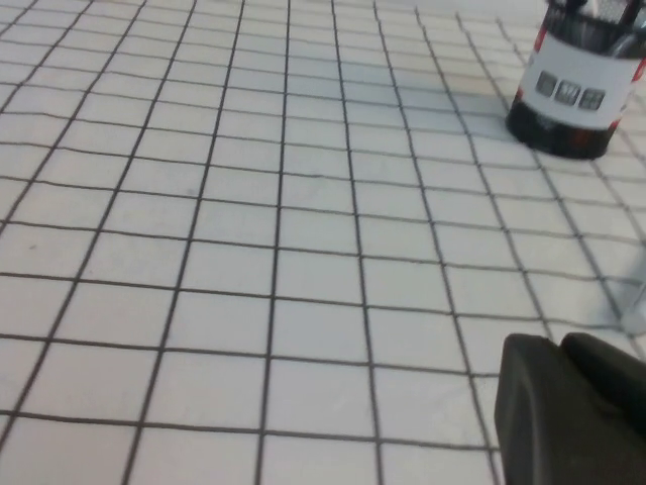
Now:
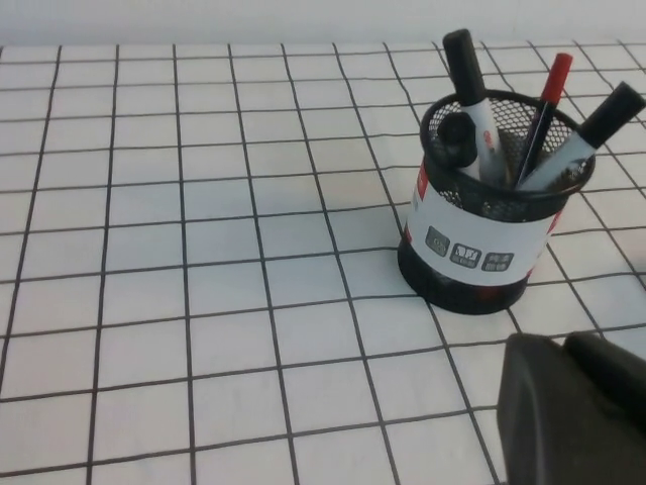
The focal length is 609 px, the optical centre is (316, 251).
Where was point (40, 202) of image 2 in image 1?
[237, 55]
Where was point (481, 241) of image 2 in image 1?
[582, 77]
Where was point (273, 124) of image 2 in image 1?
[407, 45]
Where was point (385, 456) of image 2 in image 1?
[493, 207]
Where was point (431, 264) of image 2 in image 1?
[539, 107]
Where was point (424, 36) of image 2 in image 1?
[527, 19]
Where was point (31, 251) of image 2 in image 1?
[232, 76]
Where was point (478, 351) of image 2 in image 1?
[568, 173]
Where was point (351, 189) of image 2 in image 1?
[469, 84]
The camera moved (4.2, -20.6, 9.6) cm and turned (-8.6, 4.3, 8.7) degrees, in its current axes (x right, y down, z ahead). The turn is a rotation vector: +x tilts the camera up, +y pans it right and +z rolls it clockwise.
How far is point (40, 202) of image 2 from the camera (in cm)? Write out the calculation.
Match in image 1: (237, 55)
Lens distortion: small
With the camera's turn undone = (237, 55) rotated by (8.6, -4.3, -8.7) degrees = (145, -36)
Disparity in y = -36 - 202 = -238 px
Pixels from centre = -36 - 251 = -287 px
Depth = (focal length * move down - pixels from centre * move ahead) / disparity = (609 * (-20.6) - (-287) * 9.6) / (-238) = (-12545.4 - (-2755.2)) / (-238) = -9790.2 / (-238) = 41.1 cm
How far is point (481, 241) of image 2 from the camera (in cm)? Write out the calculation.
Match in image 1: (582, 77)
Lens distortion: small
With the camera's turn undone = (582, 77) rotated by (8.6, -4.3, -8.7) degrees = (507, -57)
Disparity in y = -57 - 241 = -298 px
Pixels from centre = -57 - 251 = -308 px
Depth = (focal length * move down - pixels from centre * move ahead) / disparity = (609 * (-20.6) - (-308) * 9.6) / (-298) = (-12545.4 - (-2956.8)) / (-298) = -9588.6 / (-298) = 32.2 cm
